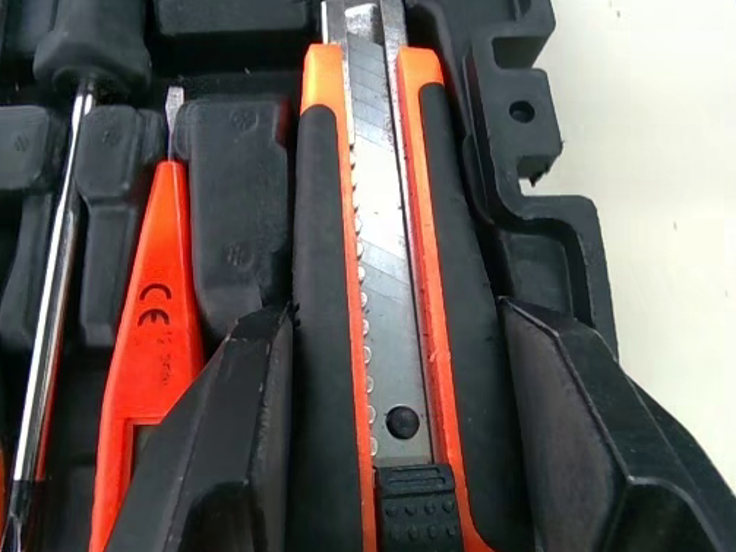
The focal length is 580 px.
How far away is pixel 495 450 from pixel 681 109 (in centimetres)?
10.8

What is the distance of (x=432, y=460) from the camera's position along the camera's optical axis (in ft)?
0.281

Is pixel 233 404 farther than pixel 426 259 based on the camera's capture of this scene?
No

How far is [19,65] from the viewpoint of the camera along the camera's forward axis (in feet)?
0.403

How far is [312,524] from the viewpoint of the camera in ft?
0.249

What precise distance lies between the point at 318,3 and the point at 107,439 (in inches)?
3.92

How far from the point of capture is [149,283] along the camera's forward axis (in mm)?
100

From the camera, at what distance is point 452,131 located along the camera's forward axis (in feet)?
0.371

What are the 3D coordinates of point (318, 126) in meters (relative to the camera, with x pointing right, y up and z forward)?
(-0.009, 0.026, 0.101)

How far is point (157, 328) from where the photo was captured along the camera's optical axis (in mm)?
97

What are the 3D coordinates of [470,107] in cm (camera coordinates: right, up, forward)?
(2.0, 3.3, 11.4)

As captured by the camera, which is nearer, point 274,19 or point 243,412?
point 243,412

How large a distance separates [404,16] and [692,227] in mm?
80

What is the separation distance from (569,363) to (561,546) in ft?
0.073

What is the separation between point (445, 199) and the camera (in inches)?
3.90

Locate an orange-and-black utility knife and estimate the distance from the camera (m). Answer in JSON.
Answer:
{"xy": [379, 334], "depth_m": 0.092}

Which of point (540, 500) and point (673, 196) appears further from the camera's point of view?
point (673, 196)

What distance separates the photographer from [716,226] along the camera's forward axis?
13.4 cm
